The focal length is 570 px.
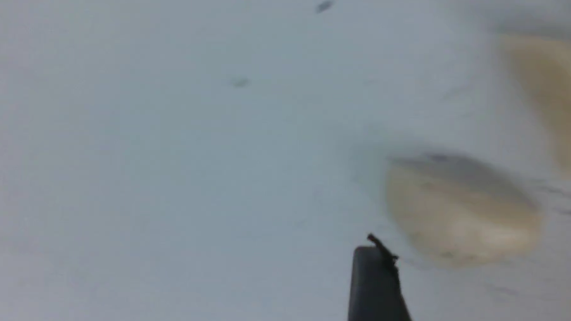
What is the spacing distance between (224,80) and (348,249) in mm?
83

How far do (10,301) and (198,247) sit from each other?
7.3 cm

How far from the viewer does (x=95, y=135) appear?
222 mm

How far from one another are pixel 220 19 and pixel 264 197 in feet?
0.241

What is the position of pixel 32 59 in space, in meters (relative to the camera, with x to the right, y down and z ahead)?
(-0.099, -0.039, 0.222)

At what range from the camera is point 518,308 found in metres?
0.229

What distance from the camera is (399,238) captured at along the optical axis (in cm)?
22.7

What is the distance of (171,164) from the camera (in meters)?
0.223

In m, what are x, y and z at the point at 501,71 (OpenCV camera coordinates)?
(0.087, -0.036, 0.232)

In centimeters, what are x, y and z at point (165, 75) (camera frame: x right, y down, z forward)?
(-4.8, -3.4, 22.4)

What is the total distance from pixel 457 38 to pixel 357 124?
5.4 centimetres

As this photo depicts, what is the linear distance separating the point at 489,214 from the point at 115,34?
6.47 inches

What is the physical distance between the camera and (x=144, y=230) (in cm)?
22.1

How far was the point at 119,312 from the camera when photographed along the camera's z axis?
220mm

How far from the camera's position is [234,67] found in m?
0.226

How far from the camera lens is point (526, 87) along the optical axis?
0.232 m

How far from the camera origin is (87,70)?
22.3 cm
